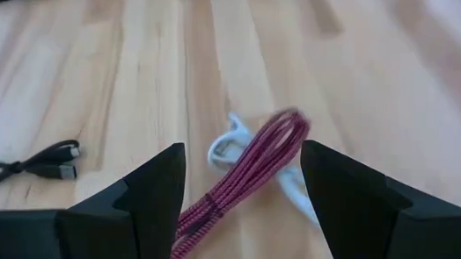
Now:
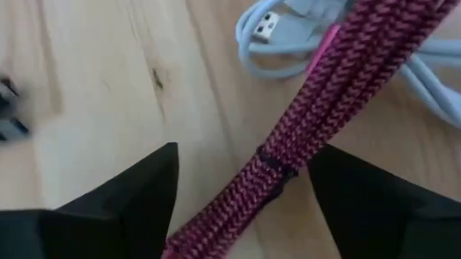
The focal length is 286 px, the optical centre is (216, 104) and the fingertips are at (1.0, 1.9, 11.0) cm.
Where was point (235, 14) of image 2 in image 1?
[211, 138]
